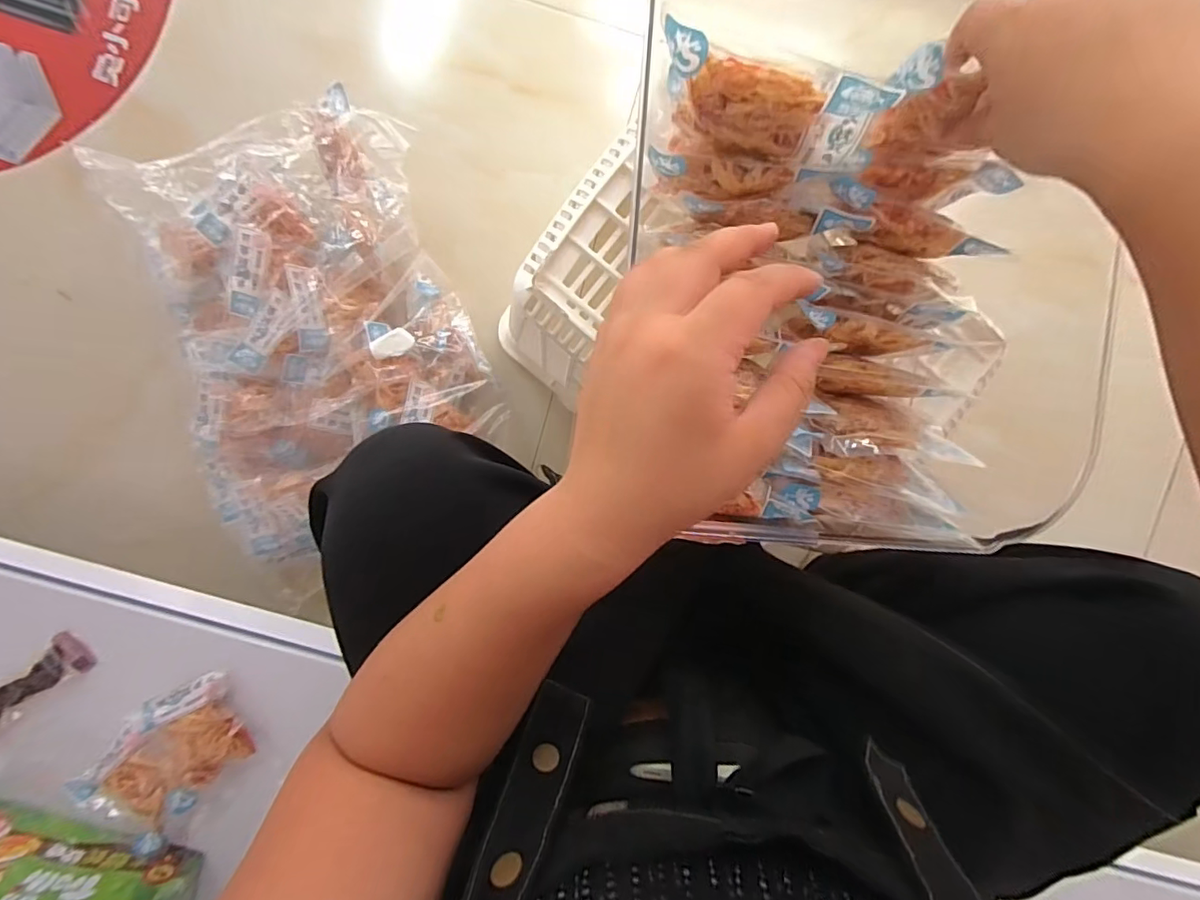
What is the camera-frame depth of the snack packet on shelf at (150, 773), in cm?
53.8
